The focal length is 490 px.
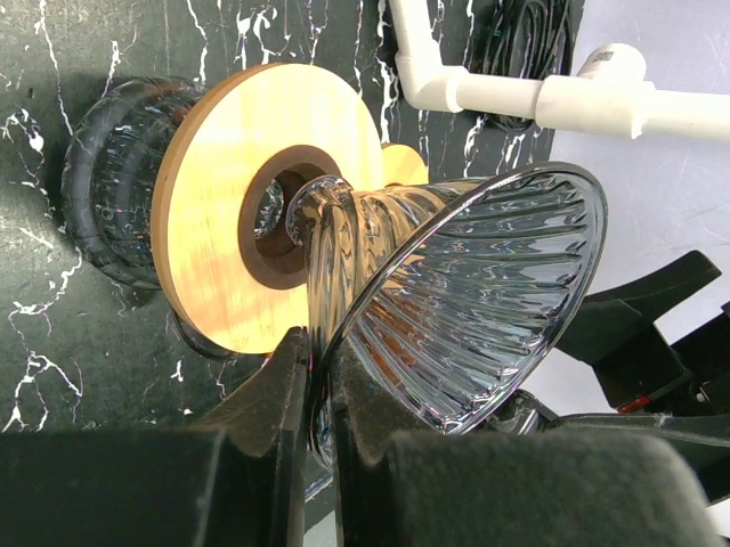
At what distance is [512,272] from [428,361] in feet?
0.132

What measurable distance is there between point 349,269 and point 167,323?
20.3cm

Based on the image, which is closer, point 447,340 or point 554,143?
point 447,340

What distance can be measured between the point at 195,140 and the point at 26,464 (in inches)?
5.55

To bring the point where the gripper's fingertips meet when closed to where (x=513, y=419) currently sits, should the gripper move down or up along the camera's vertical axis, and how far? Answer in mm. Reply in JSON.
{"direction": "down", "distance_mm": 144}

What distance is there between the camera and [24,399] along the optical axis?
23.9 centimetres

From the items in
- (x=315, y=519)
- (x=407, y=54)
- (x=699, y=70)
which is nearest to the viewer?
(x=407, y=54)

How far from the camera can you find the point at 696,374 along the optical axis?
0.310m

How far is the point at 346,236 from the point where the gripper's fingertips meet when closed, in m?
0.032

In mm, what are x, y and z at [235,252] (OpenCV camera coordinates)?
(-49, -8, 182)

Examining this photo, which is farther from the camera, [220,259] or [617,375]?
[617,375]

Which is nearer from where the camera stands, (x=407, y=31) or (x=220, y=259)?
(x=220, y=259)

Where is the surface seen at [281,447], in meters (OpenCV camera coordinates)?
(-0.011, 0.022, 0.063)

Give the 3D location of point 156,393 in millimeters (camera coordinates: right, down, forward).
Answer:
(-134, 77, 305)

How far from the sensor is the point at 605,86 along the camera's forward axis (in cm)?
31.6

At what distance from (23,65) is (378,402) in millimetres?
214

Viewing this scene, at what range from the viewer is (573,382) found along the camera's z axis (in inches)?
32.51

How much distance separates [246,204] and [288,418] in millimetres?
115

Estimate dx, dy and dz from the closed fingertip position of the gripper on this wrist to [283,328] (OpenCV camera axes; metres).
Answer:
(-0.022, 0.005, 0.068)

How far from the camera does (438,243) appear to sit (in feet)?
0.511

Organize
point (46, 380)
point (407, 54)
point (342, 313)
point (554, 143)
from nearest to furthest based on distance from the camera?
point (342, 313) < point (46, 380) < point (407, 54) < point (554, 143)

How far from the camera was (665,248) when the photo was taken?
0.687 m

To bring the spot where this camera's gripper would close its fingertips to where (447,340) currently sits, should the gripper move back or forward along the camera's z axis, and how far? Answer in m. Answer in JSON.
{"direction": "forward", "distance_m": 0.023}

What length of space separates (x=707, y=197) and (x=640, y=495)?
74.6 centimetres

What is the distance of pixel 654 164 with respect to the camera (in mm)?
672

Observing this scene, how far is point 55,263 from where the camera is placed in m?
0.232

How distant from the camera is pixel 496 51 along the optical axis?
477mm
